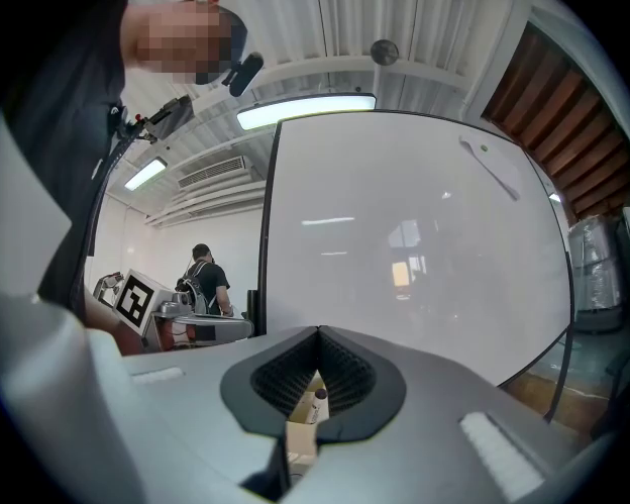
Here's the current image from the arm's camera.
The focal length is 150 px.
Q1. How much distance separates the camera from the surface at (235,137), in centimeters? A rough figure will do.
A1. 158

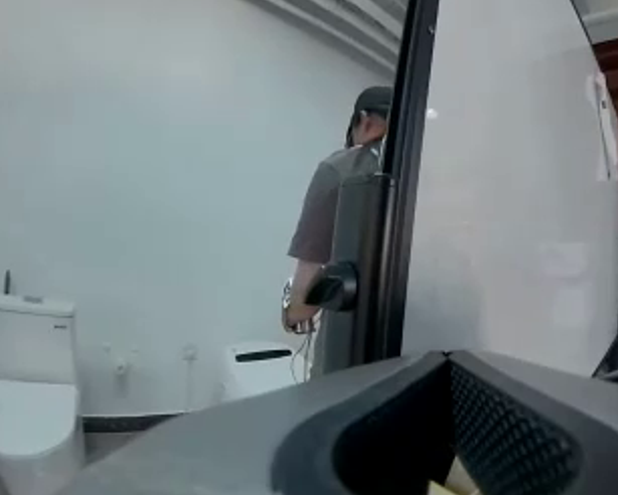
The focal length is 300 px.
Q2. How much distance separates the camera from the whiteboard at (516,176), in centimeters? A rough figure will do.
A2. 23

